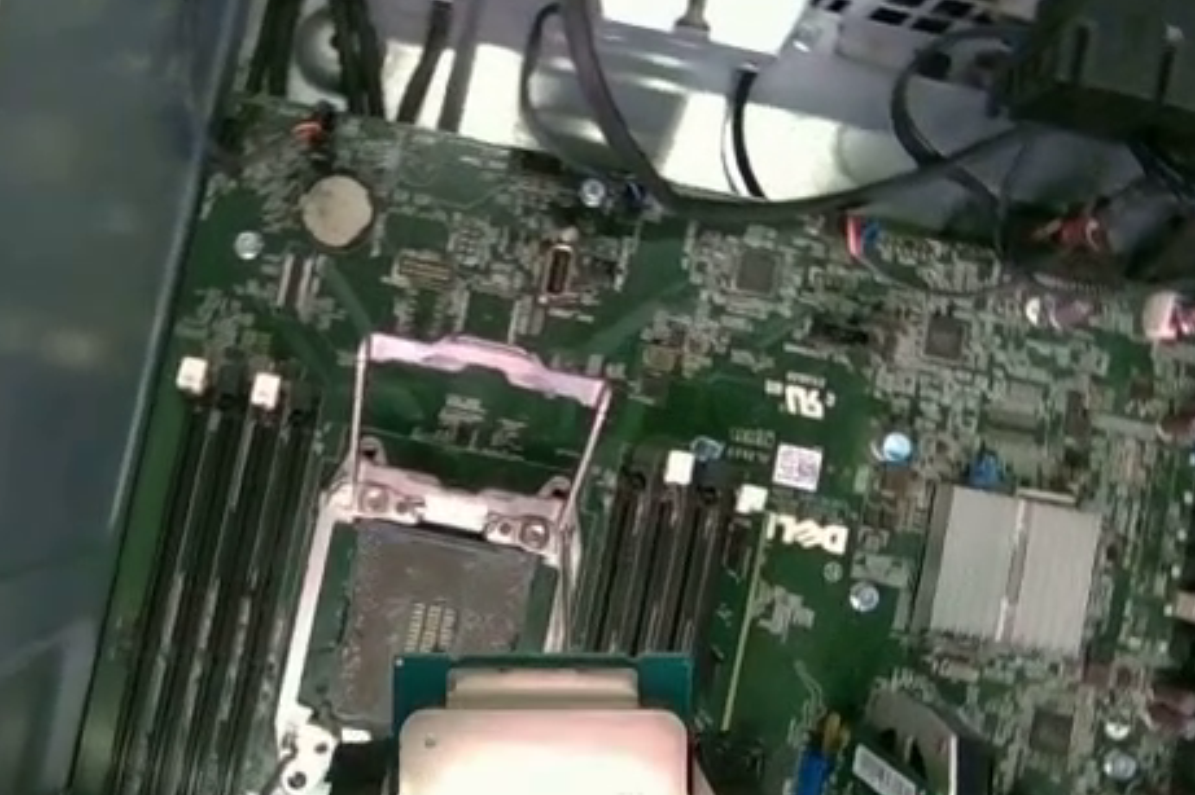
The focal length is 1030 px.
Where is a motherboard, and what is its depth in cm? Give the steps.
Pixel: (483, 407)
Edge pixels: (137, 476), (1168, 675)
Span in pixels = sqrt((1168 - 137)^2 + (675 - 476)^2) = 1050 px
Real span: about 30.3 cm
Depth = focal length * real span / span in pixels = 1030 * 30.3 / 1050 = 29.7 cm
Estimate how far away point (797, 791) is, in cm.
29.0
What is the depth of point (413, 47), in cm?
31.9
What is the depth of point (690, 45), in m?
0.225
